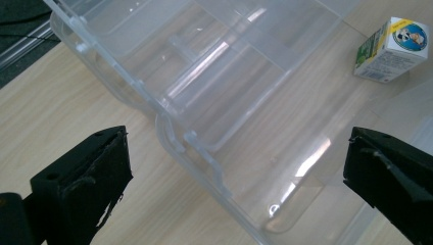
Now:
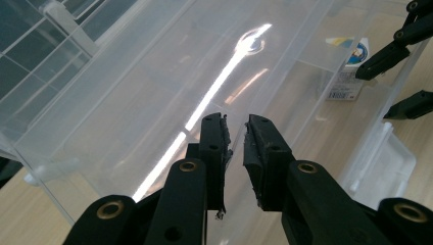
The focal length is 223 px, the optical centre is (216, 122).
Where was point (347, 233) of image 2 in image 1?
on the gripper
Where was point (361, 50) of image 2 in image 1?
[422, 38]
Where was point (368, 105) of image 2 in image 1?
[398, 90]
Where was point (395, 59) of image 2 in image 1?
moved
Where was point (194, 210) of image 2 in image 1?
on the gripper
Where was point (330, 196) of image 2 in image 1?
on the gripper
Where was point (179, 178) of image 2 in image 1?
on the gripper
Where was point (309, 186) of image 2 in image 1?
on the gripper
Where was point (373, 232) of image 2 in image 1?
on the gripper
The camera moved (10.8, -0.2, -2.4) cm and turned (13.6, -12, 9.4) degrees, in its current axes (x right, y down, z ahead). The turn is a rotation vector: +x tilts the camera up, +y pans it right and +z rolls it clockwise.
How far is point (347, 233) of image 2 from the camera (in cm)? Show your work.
Match in image 1: it moves with the camera, so can't triangulate
Estimated depth ≈ 4.9 cm
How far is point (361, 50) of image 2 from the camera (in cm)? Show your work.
Match in image 1: (422, 38)
Lens distortion: small
Corrected for the turn = (422, 38) rotated by (-13.6, 12, -9.4) degrees = (488, 41)
Parallax in x = 488 − 361 = 127 px
Pixels from centre = 488 − 216 = 272 px
Depth = (focal length × move right − pixels from centre × move ahead) / parallax = (223 × 10.8 − 272 × (-2.4)) / 127 = (2408.4 − (-652.8)) / 127 = 3061.2 / 127 = 24.1 cm
